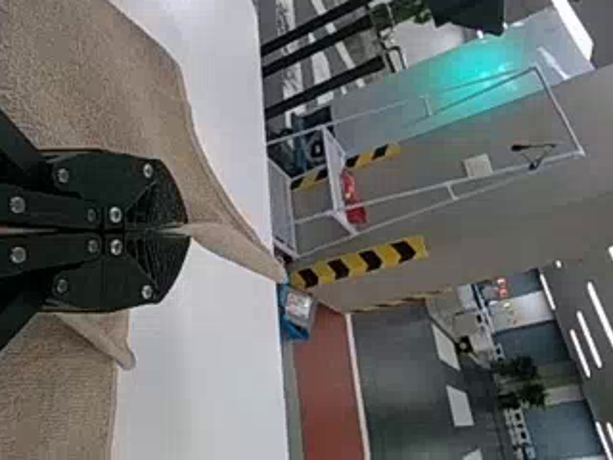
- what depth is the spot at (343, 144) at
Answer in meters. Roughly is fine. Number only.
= 2.58
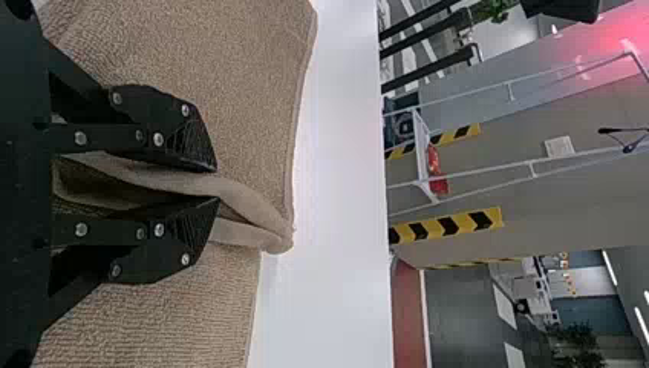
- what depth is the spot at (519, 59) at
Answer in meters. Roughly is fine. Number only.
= 2.22
